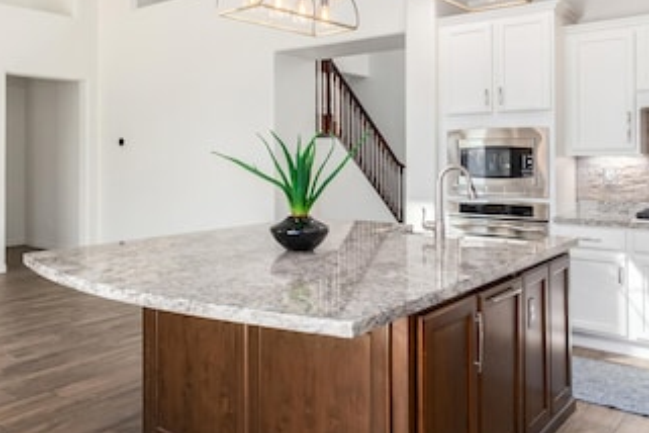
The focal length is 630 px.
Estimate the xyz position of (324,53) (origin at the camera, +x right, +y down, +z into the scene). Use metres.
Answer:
(-0.02, -1.56, 5.92)

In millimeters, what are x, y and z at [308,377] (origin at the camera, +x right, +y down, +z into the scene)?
(-69, 540, 2227)

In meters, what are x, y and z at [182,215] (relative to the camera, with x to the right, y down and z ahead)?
(-1.59, -0.02, 6.87)

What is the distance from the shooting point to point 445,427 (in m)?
2.24

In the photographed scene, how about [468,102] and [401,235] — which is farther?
[468,102]

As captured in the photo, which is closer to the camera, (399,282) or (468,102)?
(399,282)

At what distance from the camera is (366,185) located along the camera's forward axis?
24.4ft

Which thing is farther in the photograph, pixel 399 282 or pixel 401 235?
pixel 401 235

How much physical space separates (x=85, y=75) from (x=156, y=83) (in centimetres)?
117

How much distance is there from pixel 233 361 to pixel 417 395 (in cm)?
72

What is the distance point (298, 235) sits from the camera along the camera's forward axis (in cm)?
265

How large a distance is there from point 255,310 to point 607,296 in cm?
356

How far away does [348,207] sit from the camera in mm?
6969

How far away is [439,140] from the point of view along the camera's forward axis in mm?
5105

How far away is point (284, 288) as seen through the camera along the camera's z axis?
1.94m

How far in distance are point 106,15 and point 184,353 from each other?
6120 mm

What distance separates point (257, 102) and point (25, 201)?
443 cm

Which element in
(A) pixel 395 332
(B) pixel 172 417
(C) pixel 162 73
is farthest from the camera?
(C) pixel 162 73

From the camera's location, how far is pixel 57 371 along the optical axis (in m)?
3.77

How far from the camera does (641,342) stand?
4489mm

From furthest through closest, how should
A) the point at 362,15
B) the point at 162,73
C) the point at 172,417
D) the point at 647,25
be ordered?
the point at 162,73 → the point at 362,15 → the point at 647,25 → the point at 172,417

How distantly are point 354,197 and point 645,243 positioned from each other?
325 centimetres

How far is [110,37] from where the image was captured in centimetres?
737
